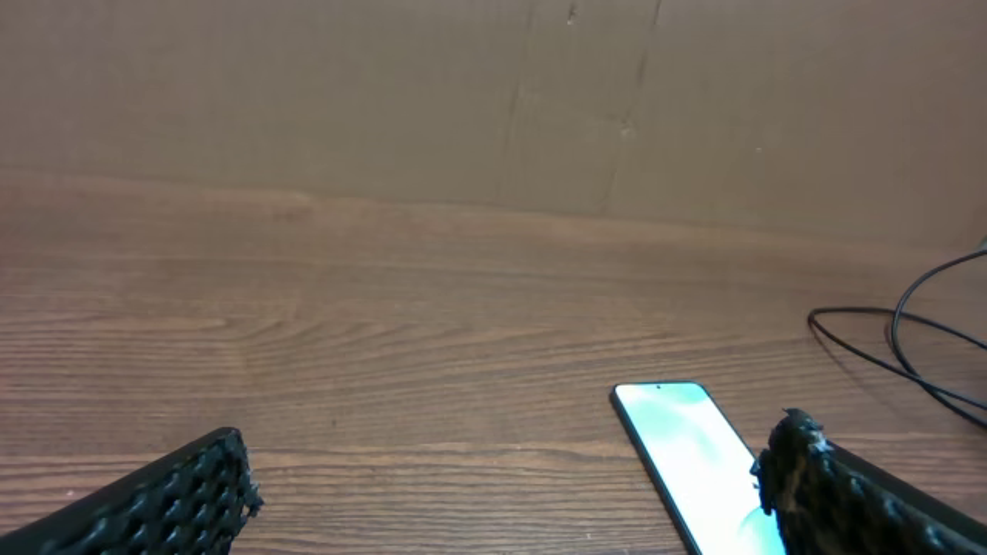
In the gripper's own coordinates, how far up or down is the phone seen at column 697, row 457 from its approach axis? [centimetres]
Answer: down: 17.1
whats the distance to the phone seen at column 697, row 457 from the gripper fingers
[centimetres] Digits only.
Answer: 27.3
